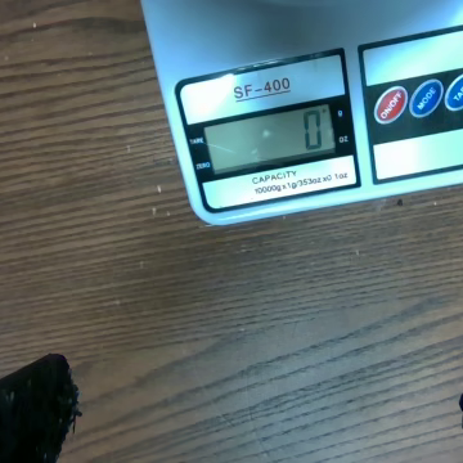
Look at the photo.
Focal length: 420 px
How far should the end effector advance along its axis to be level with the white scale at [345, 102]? approx. 10.3 centimeters
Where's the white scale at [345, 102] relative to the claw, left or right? right
